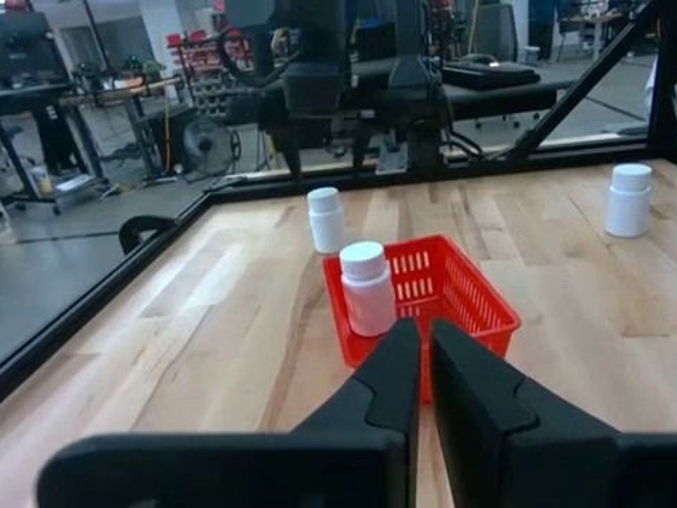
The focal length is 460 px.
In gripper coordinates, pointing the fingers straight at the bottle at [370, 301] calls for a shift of 2 cm to the left and 10 cm down.
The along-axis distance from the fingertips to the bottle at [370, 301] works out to 24 cm.
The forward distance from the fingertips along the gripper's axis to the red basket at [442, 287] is 29 cm.
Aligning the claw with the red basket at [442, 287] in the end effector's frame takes 4 cm to the right and 11 cm down.
